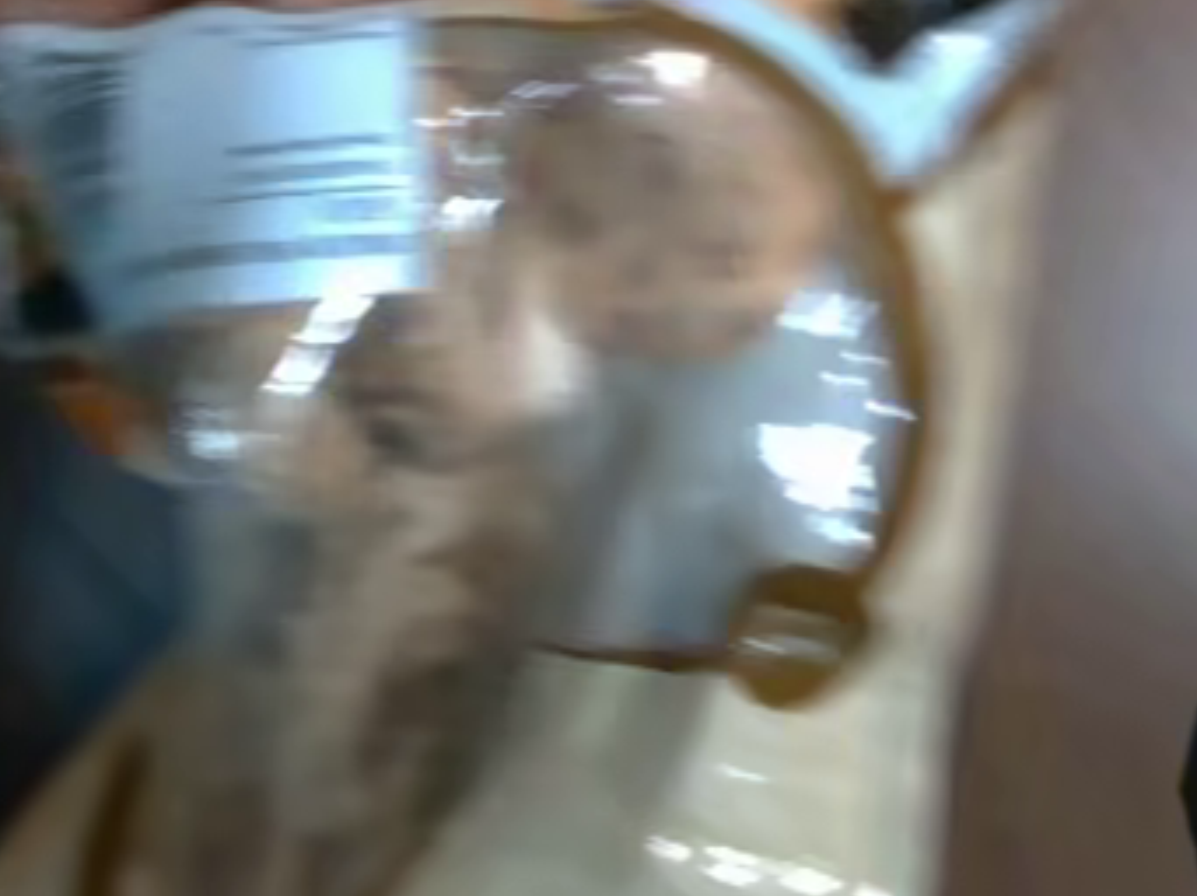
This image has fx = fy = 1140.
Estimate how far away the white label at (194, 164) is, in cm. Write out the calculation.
Physical size ≈ 4.5 cm
Edges: (36, 181), (415, 141)
Size in pixels = √((415 − 36)² + (181 − 141)²) = 381 px
Distance from the camera = focal length × physical size ÷ size in pixels = 1140 × 4.5 ÷ 381 = 13.5 cm
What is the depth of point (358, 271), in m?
0.124
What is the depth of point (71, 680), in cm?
18.0
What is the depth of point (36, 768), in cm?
18.2
